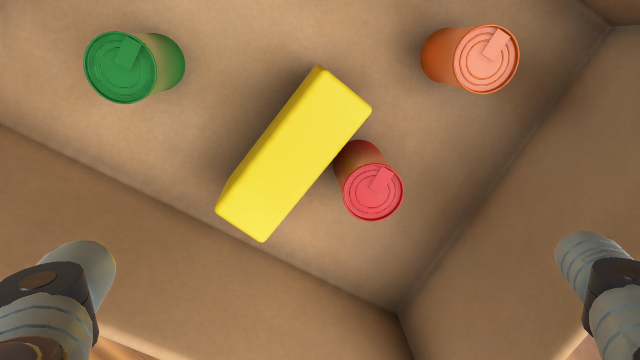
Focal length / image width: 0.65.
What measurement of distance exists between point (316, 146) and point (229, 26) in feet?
0.531

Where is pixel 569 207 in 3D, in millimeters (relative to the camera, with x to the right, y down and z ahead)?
(228, 25, 383)

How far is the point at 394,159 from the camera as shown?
19.11 inches

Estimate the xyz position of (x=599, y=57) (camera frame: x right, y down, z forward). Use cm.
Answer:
(29.6, -13.0, 44.5)

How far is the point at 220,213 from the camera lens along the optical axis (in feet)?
1.303

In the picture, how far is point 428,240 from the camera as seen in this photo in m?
0.522

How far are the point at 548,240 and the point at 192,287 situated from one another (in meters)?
0.327

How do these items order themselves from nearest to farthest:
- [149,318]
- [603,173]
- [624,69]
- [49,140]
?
1. [149,318]
2. [603,173]
3. [624,69]
4. [49,140]

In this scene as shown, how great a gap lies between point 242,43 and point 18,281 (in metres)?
0.329

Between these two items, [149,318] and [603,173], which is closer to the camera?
[149,318]

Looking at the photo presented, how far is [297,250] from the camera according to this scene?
51.4 cm

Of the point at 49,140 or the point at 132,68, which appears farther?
the point at 49,140

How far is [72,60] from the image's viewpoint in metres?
0.430

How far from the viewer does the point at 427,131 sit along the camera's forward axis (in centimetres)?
47.7

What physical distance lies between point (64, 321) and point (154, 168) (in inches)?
13.68

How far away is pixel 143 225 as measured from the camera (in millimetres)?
420

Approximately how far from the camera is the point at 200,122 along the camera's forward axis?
458mm

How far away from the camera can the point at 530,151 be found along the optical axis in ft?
1.547

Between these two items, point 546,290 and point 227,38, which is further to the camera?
point 227,38

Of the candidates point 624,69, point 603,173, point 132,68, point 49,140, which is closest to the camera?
point 132,68

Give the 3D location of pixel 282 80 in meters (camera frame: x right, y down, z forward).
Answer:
(-0.040, -0.107, 0.449)

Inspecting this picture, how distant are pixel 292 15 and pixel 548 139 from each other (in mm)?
303

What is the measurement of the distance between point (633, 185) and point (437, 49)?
20.0 centimetres
